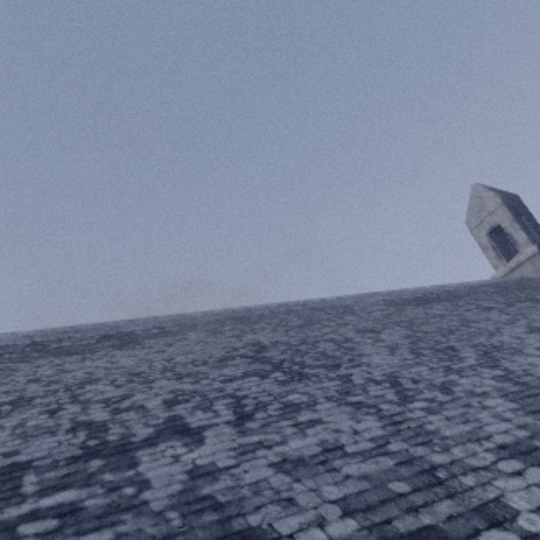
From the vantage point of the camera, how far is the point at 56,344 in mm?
9985

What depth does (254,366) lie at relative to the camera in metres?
9.08

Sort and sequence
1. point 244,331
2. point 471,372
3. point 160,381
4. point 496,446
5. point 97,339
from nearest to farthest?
point 496,446, point 160,381, point 471,372, point 97,339, point 244,331

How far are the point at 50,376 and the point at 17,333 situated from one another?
2.20 metres

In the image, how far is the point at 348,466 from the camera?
589 cm

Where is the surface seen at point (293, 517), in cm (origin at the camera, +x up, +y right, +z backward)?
(-234, 20, -493)

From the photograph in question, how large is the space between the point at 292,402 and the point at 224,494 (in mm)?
2488

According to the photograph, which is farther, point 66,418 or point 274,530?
point 66,418

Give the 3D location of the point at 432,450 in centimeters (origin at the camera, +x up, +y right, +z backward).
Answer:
(-216, 189, -639)

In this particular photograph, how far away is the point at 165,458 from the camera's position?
586 cm

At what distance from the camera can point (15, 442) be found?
6129 millimetres

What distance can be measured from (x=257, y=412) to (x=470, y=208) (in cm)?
1610

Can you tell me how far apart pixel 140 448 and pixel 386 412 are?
11.0 feet

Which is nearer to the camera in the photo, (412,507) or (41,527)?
(41,527)

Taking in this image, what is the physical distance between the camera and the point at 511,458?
633 centimetres

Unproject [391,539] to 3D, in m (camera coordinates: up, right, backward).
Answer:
(-2.41, 1.05, -4.75)

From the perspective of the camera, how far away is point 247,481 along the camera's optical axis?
17.9 ft

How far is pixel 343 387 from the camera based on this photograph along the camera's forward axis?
8.16m

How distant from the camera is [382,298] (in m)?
14.8

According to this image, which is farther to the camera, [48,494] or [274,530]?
[48,494]

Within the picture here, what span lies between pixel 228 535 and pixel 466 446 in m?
3.34

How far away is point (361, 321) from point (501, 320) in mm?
3202

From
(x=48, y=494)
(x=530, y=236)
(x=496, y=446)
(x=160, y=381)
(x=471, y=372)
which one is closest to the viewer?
(x=48, y=494)
